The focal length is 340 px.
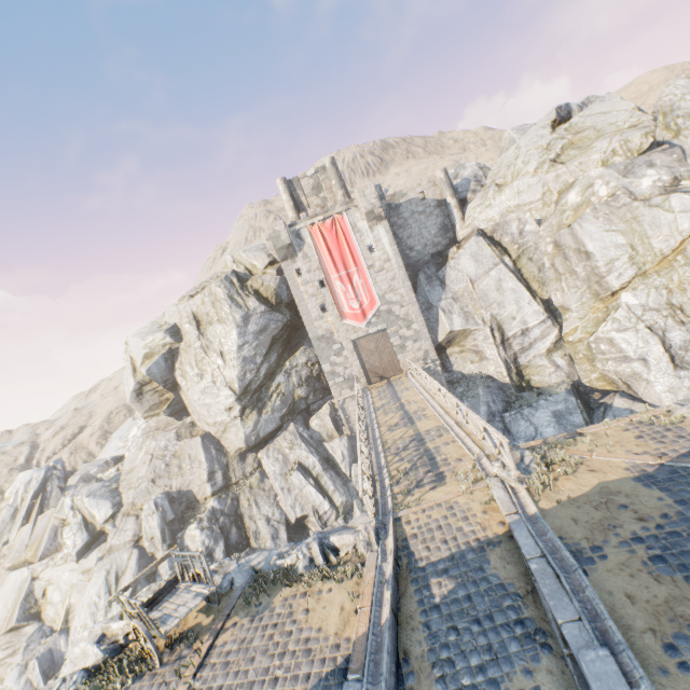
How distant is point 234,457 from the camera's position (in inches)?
1142

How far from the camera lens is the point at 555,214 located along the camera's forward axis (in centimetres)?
2412

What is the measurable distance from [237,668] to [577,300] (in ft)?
82.9

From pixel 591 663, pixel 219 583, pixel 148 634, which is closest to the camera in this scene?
pixel 591 663

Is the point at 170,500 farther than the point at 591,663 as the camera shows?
Yes

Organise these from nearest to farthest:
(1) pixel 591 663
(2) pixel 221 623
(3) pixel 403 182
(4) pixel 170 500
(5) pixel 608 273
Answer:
(1) pixel 591 663, (2) pixel 221 623, (5) pixel 608 273, (4) pixel 170 500, (3) pixel 403 182

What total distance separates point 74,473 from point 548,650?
3941cm

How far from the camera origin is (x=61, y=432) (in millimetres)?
51250

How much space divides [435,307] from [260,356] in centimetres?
1493

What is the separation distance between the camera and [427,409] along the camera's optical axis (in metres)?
17.8

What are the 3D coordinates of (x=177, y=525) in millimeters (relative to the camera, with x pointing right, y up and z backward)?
(-12634, -13609, -26000)

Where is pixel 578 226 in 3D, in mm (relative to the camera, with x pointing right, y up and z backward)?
(14736, 7453, -21781)

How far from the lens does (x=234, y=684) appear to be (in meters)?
6.98

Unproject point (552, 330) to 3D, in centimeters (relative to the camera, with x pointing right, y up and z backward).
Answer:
(1424, 100, -2367)

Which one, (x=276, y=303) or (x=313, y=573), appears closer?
(x=313, y=573)

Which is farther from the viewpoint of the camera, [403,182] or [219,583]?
[403,182]

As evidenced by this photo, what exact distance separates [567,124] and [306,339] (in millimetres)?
26239

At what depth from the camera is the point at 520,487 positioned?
9.37 meters

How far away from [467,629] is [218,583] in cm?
716

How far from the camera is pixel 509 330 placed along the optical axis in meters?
25.4

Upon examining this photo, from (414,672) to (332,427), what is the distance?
22286mm

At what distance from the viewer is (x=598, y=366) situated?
841 inches

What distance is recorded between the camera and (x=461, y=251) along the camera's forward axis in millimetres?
28078
